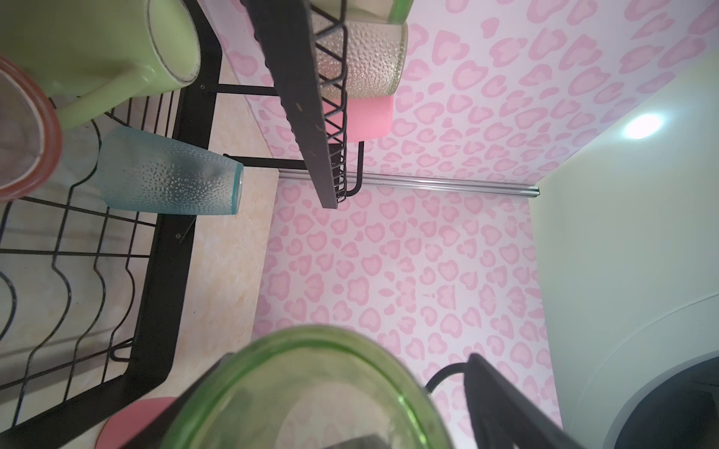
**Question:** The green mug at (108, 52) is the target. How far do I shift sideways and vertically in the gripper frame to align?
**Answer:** Left: 15.2 centimetres / up: 10.8 centimetres

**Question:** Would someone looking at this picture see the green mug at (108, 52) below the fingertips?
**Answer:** No

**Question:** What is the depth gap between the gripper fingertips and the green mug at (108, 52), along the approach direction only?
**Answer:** 13.1 centimetres

